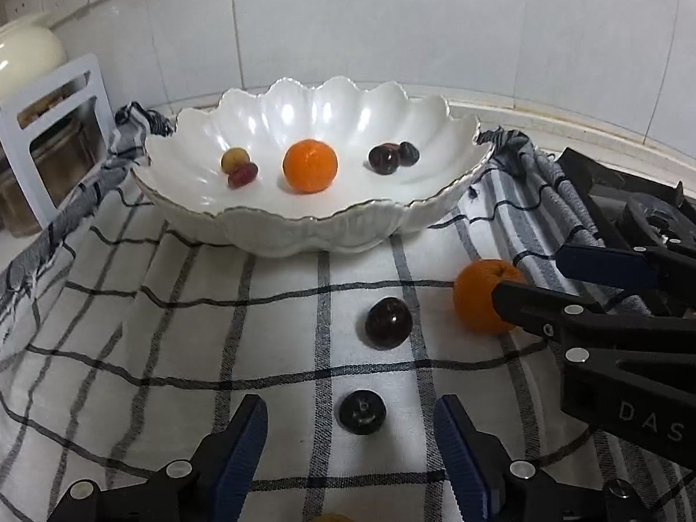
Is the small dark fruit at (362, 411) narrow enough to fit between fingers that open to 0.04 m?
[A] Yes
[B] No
A
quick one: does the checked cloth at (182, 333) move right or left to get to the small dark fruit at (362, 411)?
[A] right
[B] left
A
